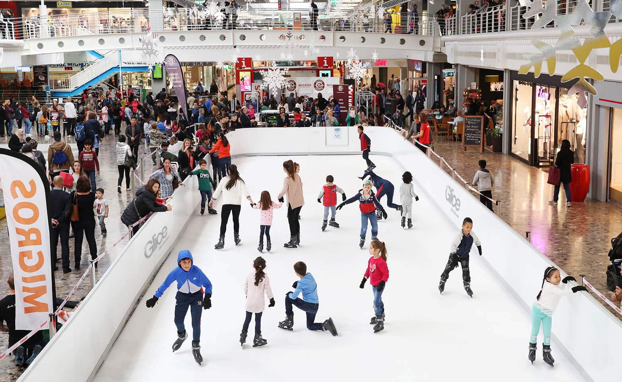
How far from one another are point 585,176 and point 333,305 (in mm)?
8632

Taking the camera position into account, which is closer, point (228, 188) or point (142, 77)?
point (228, 188)

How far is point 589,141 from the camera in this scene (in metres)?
15.6

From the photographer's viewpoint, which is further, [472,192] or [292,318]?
[472,192]

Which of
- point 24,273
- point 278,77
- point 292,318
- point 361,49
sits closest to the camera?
point 24,273

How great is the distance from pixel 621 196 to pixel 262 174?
9296 mm

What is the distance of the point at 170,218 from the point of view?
1152cm

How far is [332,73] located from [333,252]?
2323 centimetres

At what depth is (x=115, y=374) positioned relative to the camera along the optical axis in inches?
283

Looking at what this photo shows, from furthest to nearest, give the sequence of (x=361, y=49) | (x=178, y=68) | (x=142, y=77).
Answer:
(x=142, y=77) → (x=361, y=49) → (x=178, y=68)

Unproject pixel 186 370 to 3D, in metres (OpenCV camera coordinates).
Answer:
(-1.36, 1.95, 7.28)

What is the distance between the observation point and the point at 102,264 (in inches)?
416

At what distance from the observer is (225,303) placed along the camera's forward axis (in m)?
9.22

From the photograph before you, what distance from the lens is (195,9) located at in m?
29.2

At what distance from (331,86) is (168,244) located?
68.8 ft

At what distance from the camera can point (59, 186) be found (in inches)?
387

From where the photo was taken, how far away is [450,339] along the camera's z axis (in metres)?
8.01

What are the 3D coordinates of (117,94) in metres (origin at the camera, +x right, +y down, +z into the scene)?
(-9.49, -4.71, 32.84)

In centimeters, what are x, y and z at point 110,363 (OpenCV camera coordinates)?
(-223, 191, 745)

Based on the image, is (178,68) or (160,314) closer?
(160,314)

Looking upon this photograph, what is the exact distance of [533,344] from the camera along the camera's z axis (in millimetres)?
7281

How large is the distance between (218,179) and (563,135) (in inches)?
360

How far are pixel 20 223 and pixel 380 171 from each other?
13.7 m
